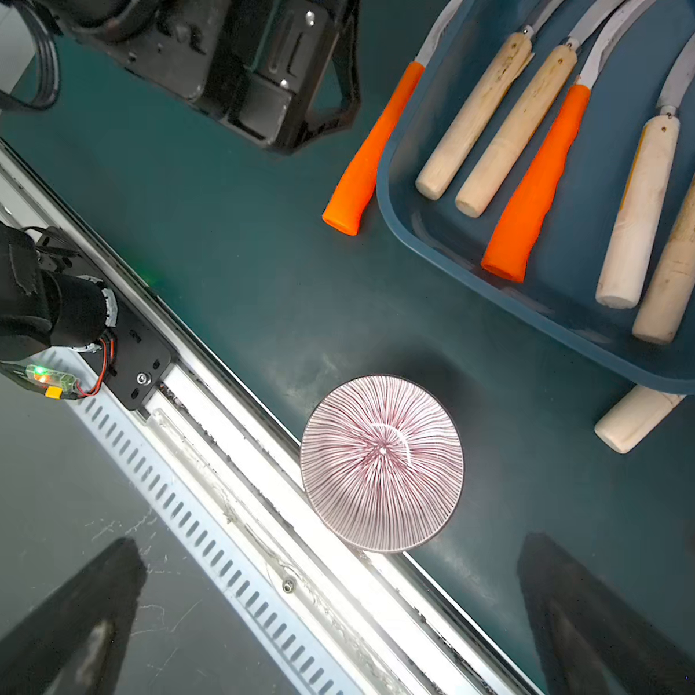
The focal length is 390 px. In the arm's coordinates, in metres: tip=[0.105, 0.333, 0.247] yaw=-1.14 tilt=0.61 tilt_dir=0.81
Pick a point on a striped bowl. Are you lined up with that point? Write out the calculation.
Striped bowl: at (384, 464)
Going straight down, the gripper lands at: (391, 438)
Error right in the picture ≈ -0.005 m
Error up in the picture ≈ -0.018 m
Picture right, in the arm's axes = (cos(yaw), sin(yaw)) = (cos(-1.14), sin(-1.14)) = (0.418, -0.909)
Picture up, in the arm's axes = (-sin(yaw), cos(yaw)) = (0.909, 0.418)
Move = error right × picture right + error up × picture up = -0.005 × (0.418, -0.909) + (-0.018) × (0.909, 0.418) = (-0.018, -0.003) m
Goal = tip + move = (0.105, 0.333) + (-0.018, -0.003) = (0.087, 0.330) m
Distance to move = √((-0.018)² + (-0.003)²) = 0.018 m
Lined up (within 0.02 m)? 0.018 < 0.02, so yes
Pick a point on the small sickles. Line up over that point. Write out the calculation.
Small sickles: at (534, 180)
Going straight down, the gripper lands at: (391, 438)
Error right in the picture ≈ 0.108 m
Error up in the picture ≈ 0.179 m
Picture right, in the arm's axes = (cos(yaw), sin(yaw)) = (cos(-1.14), sin(-1.14)) = (0.418, -0.909)
Picture up, in the arm's axes = (-sin(yaw), cos(yaw)) = (0.909, 0.418)
Move = error right × picture right + error up × picture up = 0.108 × (0.418, -0.909) + 0.179 × (0.909, 0.418) = (0.208, -0.023) m
Goal = tip + move = (0.105, 0.333) + (0.208, -0.023) = (0.313, 0.310) m
Distance to move = √(0.208² + (-0.023)²) = 0.209 m
Lined up before the move (within 0.02 m)? 0.209 ≥ 0.02, so no
